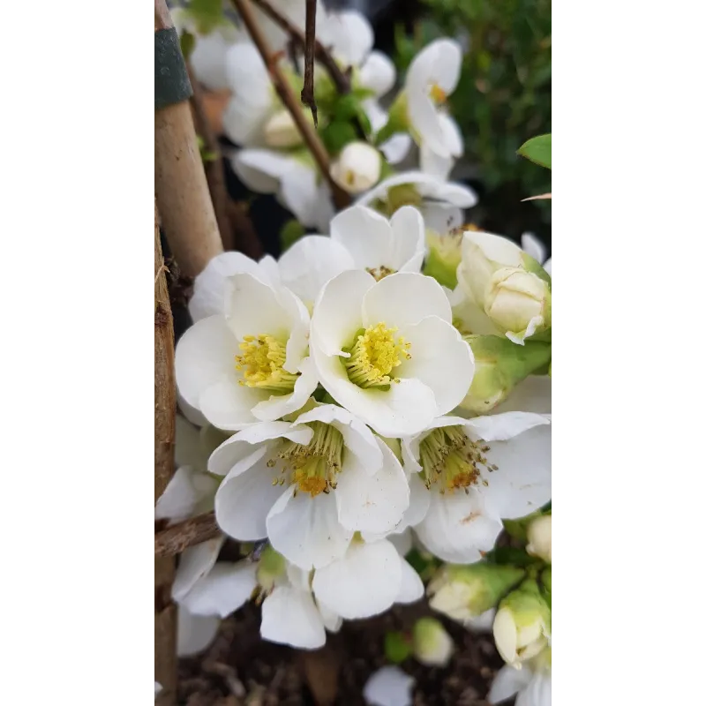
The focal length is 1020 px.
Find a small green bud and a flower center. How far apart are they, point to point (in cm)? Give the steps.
Small green bud: pixel (470, 589), depth ~ 22.4 cm
Flower center: pixel (453, 459), depth ~ 21.3 cm
Gap in the image plane ~ 3.0 cm
Depth gap = 22.4 - 21.3 = 1.1 cm
Total distance = sqrt(gap in the image plane**2 + depth gap**2) = sqrt(3.0**2 + 1.1**2) = 3.2 cm
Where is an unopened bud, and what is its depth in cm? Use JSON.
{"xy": [506, 285], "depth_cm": 20.8}
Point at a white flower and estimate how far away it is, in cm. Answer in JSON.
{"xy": [309, 485], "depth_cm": 21.1}
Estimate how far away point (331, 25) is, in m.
0.237
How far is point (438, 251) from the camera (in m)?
0.226
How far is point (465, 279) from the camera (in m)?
0.217
